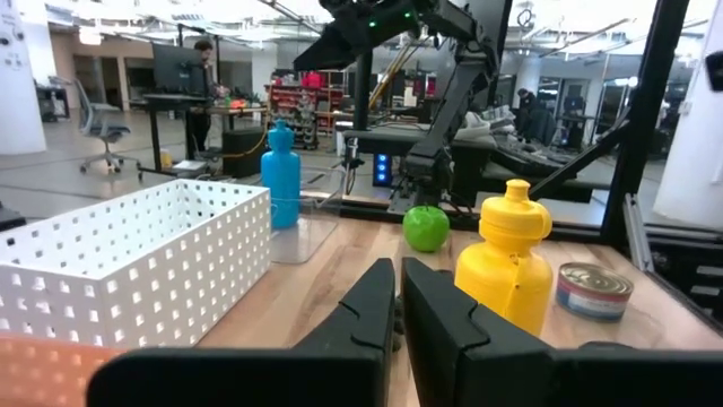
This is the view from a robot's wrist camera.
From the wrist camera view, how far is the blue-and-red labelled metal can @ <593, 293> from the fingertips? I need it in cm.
43.8 cm.
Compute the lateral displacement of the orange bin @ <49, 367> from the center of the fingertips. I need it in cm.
Left by 24.4 cm.
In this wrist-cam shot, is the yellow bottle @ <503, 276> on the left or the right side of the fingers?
Right.
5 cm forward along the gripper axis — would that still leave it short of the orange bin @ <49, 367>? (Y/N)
Y.
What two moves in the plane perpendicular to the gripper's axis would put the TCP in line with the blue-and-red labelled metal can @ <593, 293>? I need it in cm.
Right by 26.9 cm / down by 19.6 cm.
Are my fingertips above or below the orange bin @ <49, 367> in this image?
Above.
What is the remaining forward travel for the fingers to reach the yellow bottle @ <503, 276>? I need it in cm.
13.3 cm.
